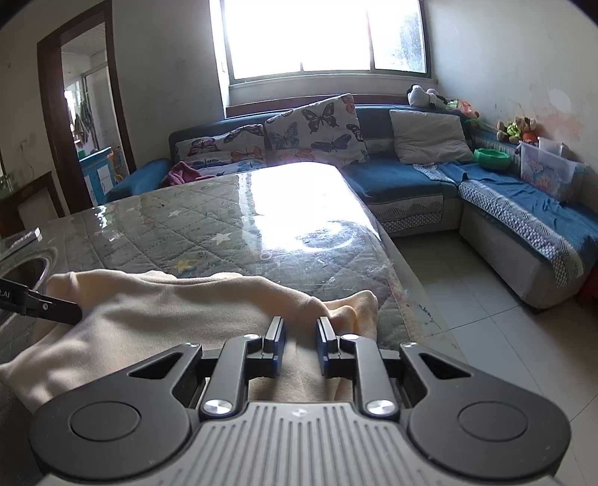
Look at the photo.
1. What's the camera depth reading for pixel [480, 91]?
160.7 centimetres or so.
2. Work out how far pixel [174, 234] is from pixel [497, 77].
Roughly 237.4 centimetres in a straight line.
3. Quick one: depth of pixel [92, 325]?
I'd say 15.1 centimetres.
4. Where along the depth axis is pixel [174, 234], counting from the camera?
I'd say 33.1 centimetres.
